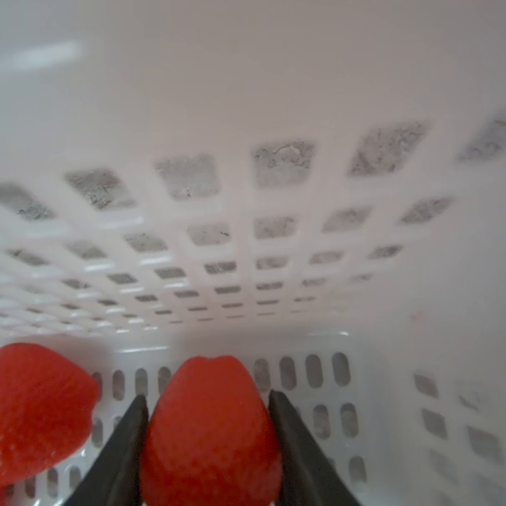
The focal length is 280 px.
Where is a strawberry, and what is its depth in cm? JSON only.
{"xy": [212, 456], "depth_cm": 6.7}
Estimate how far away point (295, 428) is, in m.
0.076
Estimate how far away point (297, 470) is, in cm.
6.7
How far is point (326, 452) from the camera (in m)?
0.099
